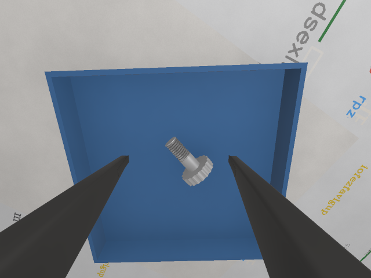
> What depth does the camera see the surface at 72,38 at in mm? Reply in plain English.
It's roughly 147 mm from the lens.
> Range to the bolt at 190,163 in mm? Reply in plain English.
The camera is 156 mm from the bolt at 190,163.
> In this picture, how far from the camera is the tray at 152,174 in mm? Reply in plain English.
182 mm or so.
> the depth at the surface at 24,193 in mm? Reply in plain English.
The depth is 193 mm.
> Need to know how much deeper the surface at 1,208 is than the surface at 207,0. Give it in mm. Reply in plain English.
Approximately 61 mm.
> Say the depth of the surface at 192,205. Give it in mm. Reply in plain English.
Approximately 194 mm.
